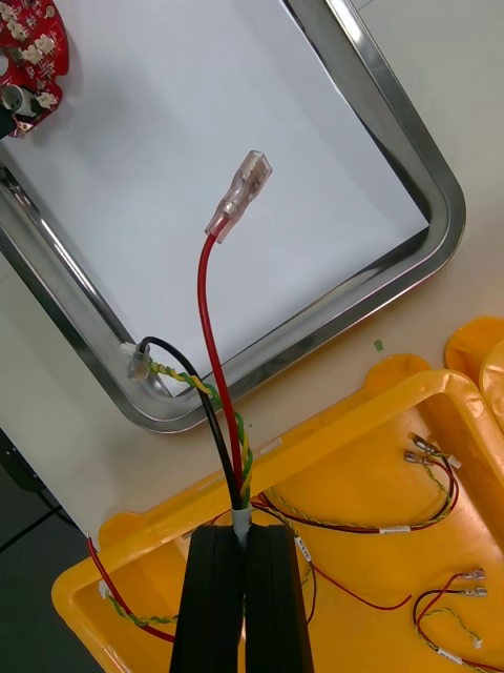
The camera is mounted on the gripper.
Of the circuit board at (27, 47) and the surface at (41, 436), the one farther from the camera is the surface at (41, 436).
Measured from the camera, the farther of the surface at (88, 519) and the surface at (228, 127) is the surface at (88, 519).
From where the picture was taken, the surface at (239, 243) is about 0.284 meters away.
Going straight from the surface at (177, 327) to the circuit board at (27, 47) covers 0.201 meters.
